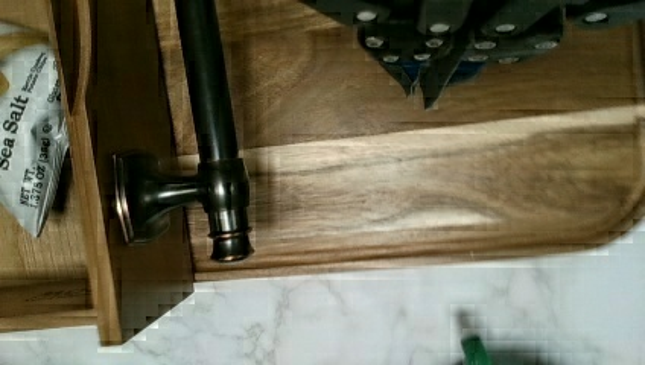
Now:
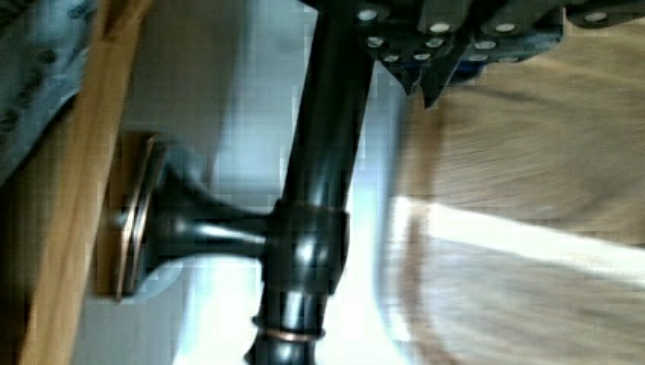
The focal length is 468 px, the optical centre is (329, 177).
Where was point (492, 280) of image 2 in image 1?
hidden
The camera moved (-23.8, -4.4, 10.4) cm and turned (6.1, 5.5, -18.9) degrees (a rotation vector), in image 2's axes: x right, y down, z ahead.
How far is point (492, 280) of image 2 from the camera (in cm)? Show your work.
In image 1: hidden, so can't triangulate
Depth ≈ 21.7 cm
